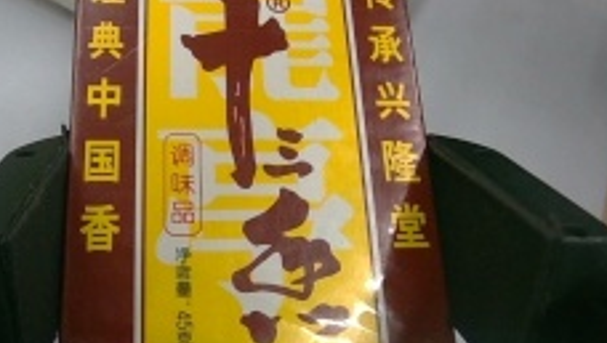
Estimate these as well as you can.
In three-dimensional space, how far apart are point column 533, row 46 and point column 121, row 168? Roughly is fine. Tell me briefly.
Close to 287 millimetres.
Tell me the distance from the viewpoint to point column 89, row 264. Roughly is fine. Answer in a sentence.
Point column 89, row 264 sits about 77 millimetres away.
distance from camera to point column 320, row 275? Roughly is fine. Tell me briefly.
Around 82 millimetres.
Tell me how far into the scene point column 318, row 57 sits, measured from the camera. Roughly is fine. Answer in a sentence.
It's about 95 millimetres away.
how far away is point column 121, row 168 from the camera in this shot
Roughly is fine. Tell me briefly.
Maybe 81 millimetres.
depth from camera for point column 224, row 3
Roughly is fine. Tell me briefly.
Depth: 94 millimetres.
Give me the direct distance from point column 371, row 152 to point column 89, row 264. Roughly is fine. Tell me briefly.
Just about 45 millimetres.
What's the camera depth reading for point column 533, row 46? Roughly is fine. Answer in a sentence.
It's 323 millimetres away.
